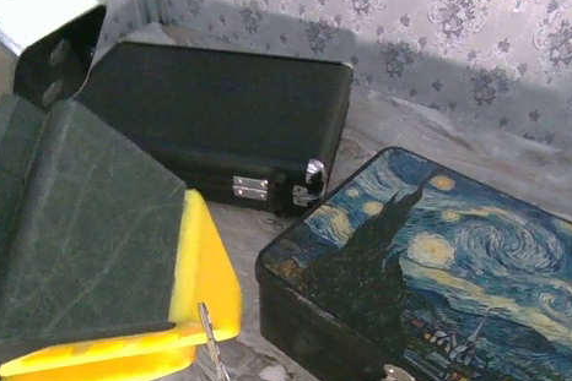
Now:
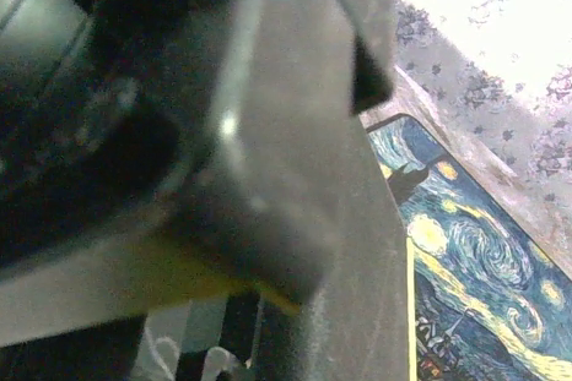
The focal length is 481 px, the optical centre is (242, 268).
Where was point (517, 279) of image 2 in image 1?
[545, 263]
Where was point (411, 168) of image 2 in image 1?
[403, 194]
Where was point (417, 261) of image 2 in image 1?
[423, 279]
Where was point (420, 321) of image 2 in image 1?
[437, 335]
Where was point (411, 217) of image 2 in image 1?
[411, 240]
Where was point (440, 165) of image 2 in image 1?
[434, 181]
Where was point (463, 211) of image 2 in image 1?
[467, 215]
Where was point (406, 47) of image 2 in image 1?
[402, 78]
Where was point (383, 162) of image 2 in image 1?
[372, 199]
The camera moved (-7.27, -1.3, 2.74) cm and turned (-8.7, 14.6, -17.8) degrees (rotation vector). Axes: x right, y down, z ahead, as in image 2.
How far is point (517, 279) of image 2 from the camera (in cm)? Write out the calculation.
Match in image 1: (545, 263)
Lens distortion: small
Corrected for the turn = (545, 263) rotated by (8.7, -14.6, 17.8) degrees = (396, 260)
Shift in x = 396 - 517 = -121 px
Pixels from centre = 396 - 242 = 154 px
Depth = (focal length * move right - pixels from centre * move ahead) / shift = (481 * (-7.27) - 154 * 2.74) / (-121) = (-3496.87 - 421.96) / (-121) = -3918.83 / (-121) = 32.4 cm
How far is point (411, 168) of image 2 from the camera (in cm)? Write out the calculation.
Match in image 1: (403, 194)
Lens distortion: small
Corrected for the turn = (403, 194) rotated by (8.7, -14.6, 17.8) degrees = (304, 158)
Shift in x = 304 - 411 = -107 px
Pixels from centre = 304 - 242 = 62 px
Depth = (focal length * move right - pixels from centre * move ahead) / shift = (481 * (-7.27) - 62 * 2.74) / (-107) = (-3496.87 - 169.88) / (-107) = -3666.75 / (-107) = 34.3 cm
